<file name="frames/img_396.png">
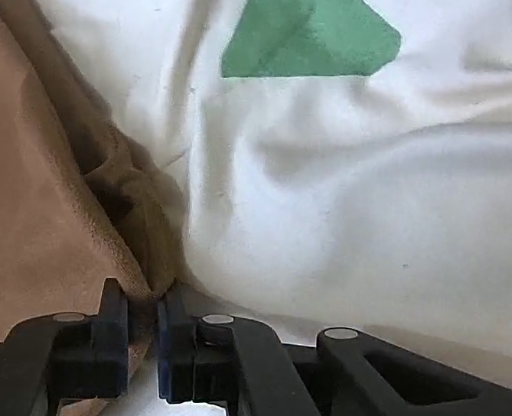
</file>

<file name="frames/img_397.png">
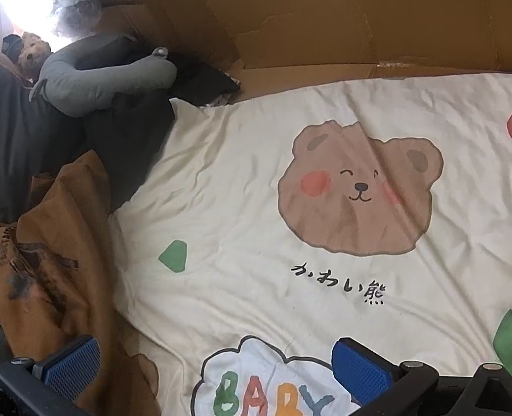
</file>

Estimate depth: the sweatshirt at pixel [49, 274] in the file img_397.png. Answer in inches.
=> The estimated depth of the sweatshirt at pixel [49, 274] in the file img_397.png from the camera is 18.2 inches.
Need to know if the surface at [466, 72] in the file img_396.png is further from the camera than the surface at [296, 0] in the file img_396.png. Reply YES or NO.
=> NO
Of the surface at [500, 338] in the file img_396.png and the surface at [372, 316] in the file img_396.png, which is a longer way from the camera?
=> Seen from the camera, of the surface at [500, 338] in the file img_396.png and the surface at [372, 316] in the file img_396.png the further one is the surface at [372, 316] in the file img_396.png.
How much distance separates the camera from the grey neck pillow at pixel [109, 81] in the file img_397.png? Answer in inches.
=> The picture puts the grey neck pillow at pixel [109, 81] in the file img_397.png at a depth of 24.3 inches.
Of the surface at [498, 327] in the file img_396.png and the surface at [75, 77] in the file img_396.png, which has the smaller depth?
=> Comparing how far the surface at [498, 327] in the file img_396.png and the surface at [75, 77] in the file img_396.png are from the camera, the nearer is the surface at [498, 327] in the file img_396.png.
